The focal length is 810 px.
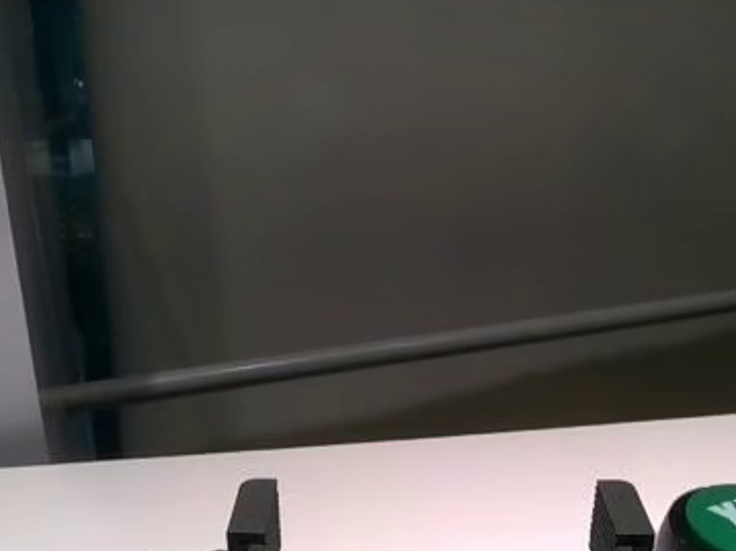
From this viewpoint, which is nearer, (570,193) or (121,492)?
(121,492)

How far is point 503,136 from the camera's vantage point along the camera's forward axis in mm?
750

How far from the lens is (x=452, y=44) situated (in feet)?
2.308

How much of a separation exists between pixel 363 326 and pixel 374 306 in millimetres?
23

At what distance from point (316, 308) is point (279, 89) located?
0.203m

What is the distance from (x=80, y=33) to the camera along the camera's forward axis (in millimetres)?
609

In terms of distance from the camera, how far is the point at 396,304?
0.774 metres

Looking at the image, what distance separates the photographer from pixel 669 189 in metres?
0.834

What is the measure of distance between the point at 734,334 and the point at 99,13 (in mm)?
756

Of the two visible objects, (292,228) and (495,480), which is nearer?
(495,480)

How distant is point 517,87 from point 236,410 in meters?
0.395

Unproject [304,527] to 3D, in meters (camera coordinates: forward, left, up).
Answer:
(0.406, 0.032, -0.128)

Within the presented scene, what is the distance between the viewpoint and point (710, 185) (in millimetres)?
851

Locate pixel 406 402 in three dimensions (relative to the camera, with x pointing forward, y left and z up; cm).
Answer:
(80.8, -4.0, -12.8)

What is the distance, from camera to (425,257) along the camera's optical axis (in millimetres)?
766

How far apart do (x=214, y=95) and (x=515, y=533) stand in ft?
1.396

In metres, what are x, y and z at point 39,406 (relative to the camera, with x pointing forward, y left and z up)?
(0.590, 0.239, -0.096)

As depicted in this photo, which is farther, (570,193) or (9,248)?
(570,193)

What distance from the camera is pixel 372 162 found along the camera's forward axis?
28.21 inches

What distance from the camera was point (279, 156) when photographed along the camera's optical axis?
2.261ft

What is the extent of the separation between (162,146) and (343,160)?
0.153 m
